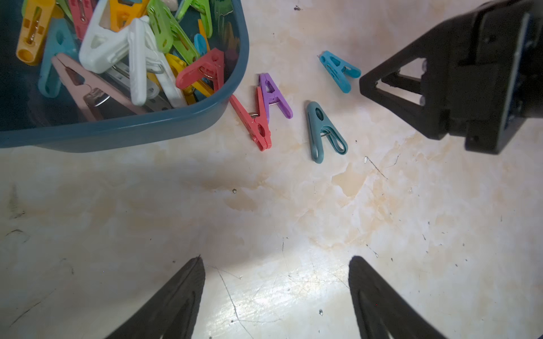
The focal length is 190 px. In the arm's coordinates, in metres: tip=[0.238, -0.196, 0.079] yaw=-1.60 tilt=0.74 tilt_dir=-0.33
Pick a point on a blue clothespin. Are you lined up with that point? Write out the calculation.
Blue clothespin: at (336, 66)
Going straight down, the gripper lands at: (251, 247)
Offset right in the image ≈ 0.089 m
Offset up in the image ≈ 0.176 m
Image right, in the arm's axes = (cos(yaw), sin(yaw)) = (cos(-1.60), sin(-1.60)) = (-0.029, -1.000)
Image up, in the arm's axes = (-sin(yaw), cos(yaw)) = (1.000, -0.029)
Move = offset right × image right + offset up × image up = 0.089 × (-0.029, -1.000) + 0.176 × (1.000, -0.029) = (0.173, -0.094) m
Goal = tip + move = (0.238, -0.196) + (0.173, -0.094) = (0.411, -0.290) m
Distance to move = √(0.173² + (-0.094)²) = 0.197 m
Lined up (within 0.02 m)? 0.197 ≥ 0.02, so no
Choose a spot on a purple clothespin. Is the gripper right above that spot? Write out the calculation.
Purple clothespin: at (274, 98)
Going straight down, the gripper lands at: (251, 247)
Offset right in the image ≈ 0.017 m
Offset up in the image ≈ 0.128 m
Image right, in the arm's axes = (cos(yaw), sin(yaw)) = (cos(-1.60), sin(-1.60)) = (-0.029, -1.000)
Image up, in the arm's axes = (-sin(yaw), cos(yaw)) = (1.000, -0.029)
Move = offset right × image right + offset up × image up = 0.017 × (-0.029, -1.000) + 0.128 × (1.000, -0.029) = (0.128, -0.021) m
Goal = tip + move = (0.238, -0.196) + (0.128, -0.021) = (0.366, -0.217) m
Distance to move = √(0.128² + (-0.021)²) = 0.130 m
Lined up (within 0.02 m)? 0.130 ≥ 0.02, so no
